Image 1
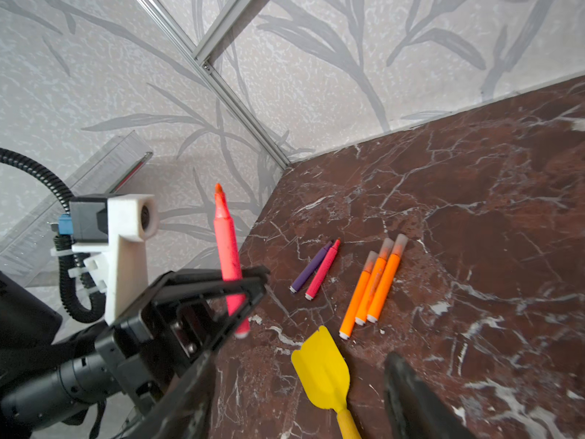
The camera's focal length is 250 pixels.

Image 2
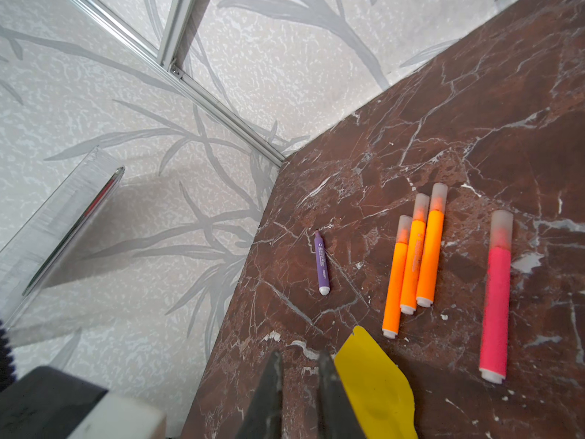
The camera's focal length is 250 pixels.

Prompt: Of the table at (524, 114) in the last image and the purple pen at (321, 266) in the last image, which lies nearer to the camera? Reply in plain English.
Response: The table is in front.

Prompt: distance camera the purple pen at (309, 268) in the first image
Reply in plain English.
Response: 18.7 inches, roughly.

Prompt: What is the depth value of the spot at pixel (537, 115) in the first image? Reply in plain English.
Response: Close to 14.4 inches.

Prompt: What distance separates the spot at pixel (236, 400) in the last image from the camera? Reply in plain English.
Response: I'd say 16.0 inches.

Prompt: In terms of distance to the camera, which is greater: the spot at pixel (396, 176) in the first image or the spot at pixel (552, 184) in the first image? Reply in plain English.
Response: The spot at pixel (396, 176) in the first image, I'd say.

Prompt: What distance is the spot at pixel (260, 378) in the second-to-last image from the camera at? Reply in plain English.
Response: It's about 16.3 inches away.

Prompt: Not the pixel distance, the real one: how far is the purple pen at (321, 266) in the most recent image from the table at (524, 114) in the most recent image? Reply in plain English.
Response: Just about 11.4 inches.

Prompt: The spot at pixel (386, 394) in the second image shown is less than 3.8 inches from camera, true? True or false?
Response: False.

